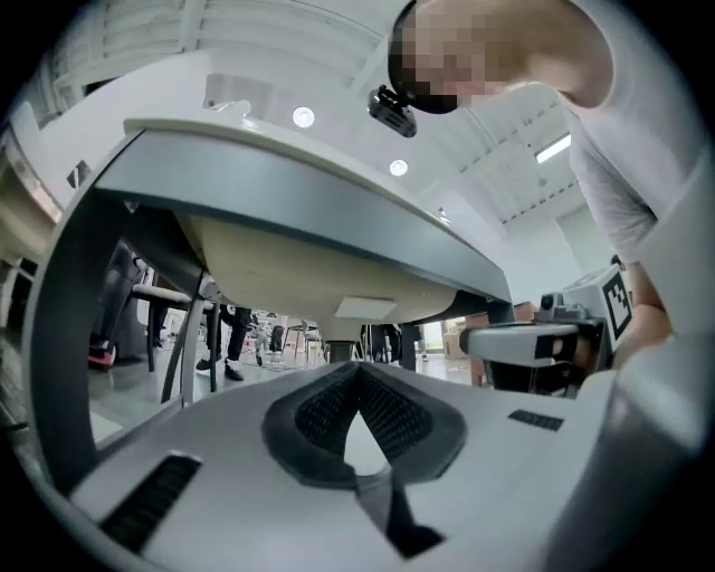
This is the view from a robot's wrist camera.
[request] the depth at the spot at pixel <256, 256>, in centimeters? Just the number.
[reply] 16.3
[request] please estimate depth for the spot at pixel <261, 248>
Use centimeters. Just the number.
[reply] 15.9
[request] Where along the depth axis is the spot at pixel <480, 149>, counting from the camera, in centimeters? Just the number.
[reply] 160.4
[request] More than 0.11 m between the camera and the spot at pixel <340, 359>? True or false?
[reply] True
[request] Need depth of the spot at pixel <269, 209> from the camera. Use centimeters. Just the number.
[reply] 11.0
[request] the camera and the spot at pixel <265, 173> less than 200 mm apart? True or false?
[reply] True
